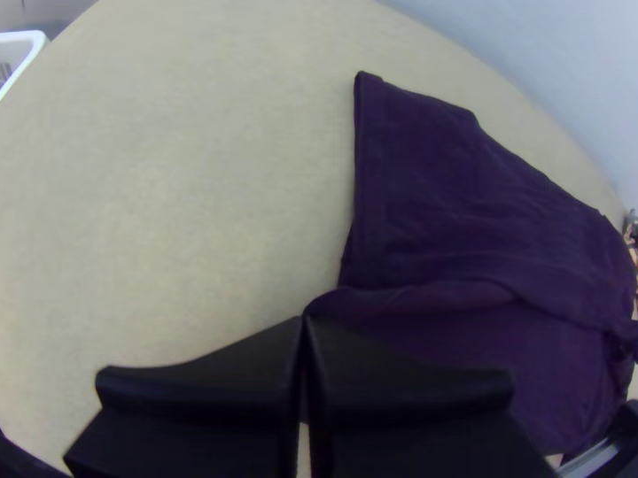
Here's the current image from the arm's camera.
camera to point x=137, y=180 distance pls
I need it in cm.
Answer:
15.6 centimetres
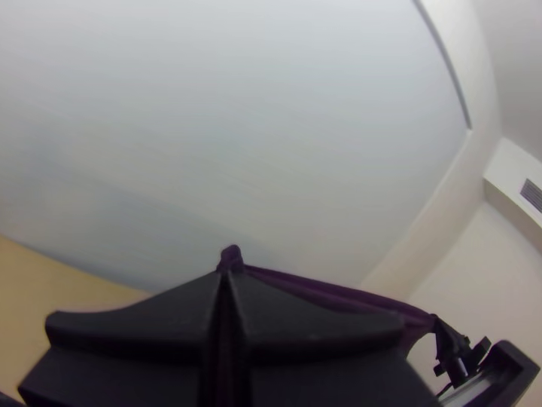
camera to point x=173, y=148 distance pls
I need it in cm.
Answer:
52.1 centimetres
